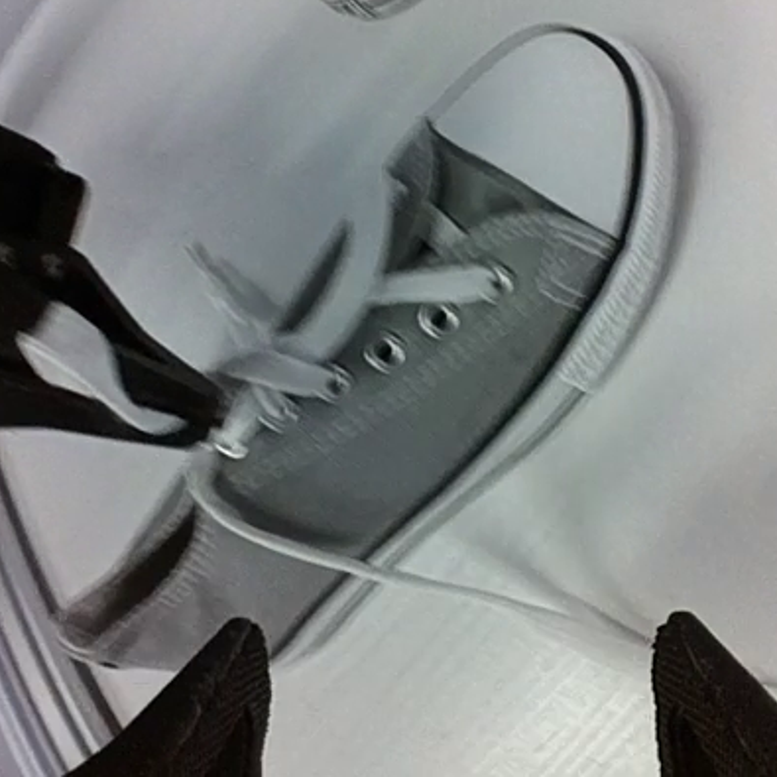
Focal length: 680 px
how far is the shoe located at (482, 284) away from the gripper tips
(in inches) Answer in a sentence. Measured at the fingertips, my distance to the shoe located at (482, 284) is 3.8 inches.
